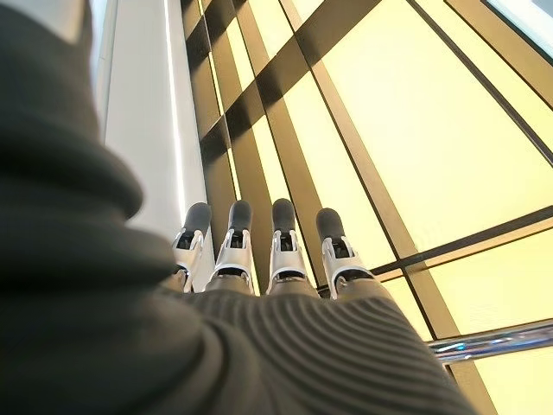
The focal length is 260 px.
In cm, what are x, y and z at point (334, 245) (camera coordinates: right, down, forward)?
(3.4, 1.6, 10.6)

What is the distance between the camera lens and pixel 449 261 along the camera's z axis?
0.382 m

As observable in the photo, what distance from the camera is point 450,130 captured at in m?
0.407

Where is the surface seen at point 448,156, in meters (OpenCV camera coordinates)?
(0.308, -0.080, 0.403)

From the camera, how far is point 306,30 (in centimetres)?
61.9

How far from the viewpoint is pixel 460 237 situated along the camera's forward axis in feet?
1.224

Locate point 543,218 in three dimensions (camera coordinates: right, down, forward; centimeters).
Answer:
(36.0, 1.3, 30.6)

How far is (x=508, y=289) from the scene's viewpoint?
0.327m

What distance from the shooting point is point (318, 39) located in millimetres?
636

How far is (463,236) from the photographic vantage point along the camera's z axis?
0.371 meters

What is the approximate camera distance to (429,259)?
15.71 inches

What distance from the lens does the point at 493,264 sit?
0.342 metres

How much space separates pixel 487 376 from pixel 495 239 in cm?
18.6
